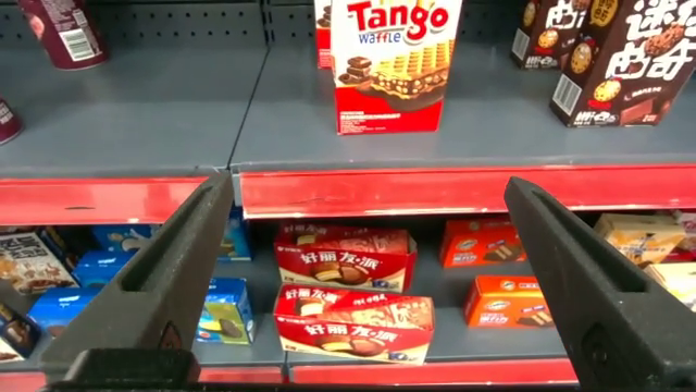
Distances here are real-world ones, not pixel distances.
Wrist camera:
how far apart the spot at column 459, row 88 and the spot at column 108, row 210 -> roughly 14.9 inches
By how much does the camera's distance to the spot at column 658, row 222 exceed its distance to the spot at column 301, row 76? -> roughly 6.3 inches
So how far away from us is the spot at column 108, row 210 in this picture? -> roughly 12.0 inches
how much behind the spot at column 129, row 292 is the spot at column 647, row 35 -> roughly 8.1 inches
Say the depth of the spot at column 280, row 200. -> roughly 12.1 inches
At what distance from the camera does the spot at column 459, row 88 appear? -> roughly 15.9 inches
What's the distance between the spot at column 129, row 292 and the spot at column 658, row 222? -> roughly 30.6 inches
